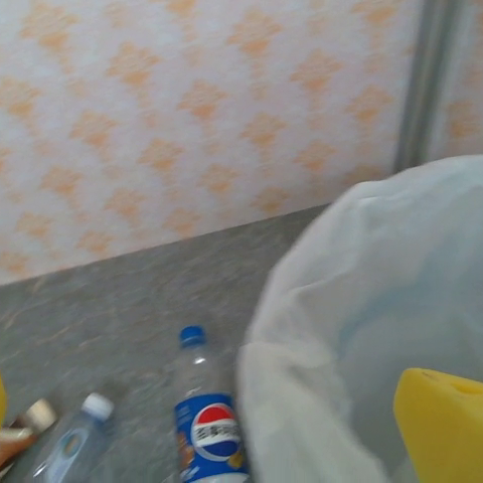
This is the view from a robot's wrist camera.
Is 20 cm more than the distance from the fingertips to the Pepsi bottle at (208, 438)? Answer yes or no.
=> No
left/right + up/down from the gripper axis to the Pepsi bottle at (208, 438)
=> Right 1.0 cm, down 26.4 cm
